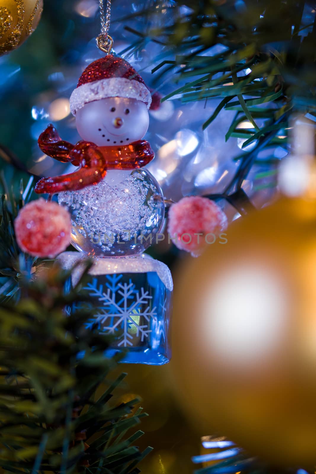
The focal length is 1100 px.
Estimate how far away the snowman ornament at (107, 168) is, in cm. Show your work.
Opposite edges: (105, 55), (130, 256)
Real size ≈ 6.2 cm
Size in pixels = √((130 − 105)² + (256 − 55)²) = 203 px
Distance = focal length × real size / size in pixels = 1100 × 6.2 / 203 = 33.6 cm
